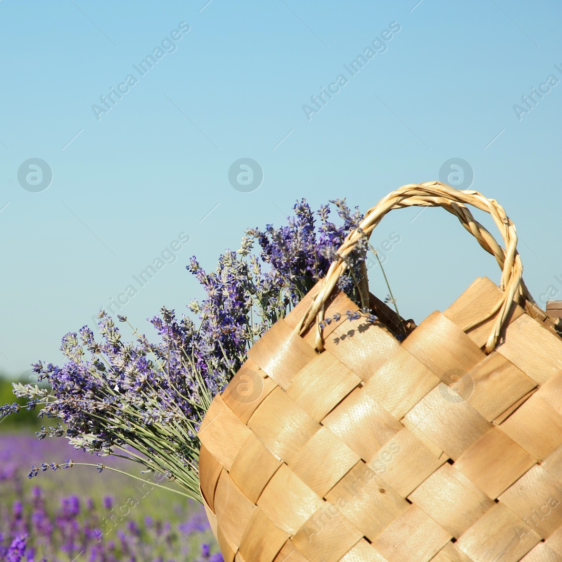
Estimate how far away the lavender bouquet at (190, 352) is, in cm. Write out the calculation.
Edge pixels: (344, 201), (179, 486)
True size ≈ 28.2 cm
Size in the image = sqrt((344 - 179)^2 + (486 - 201)^2) = 329 px
Focal length ≈ 2860 px
Depth = focal length * true size / size in the image = 2860 * 28.2 / 329 = 245.1 cm
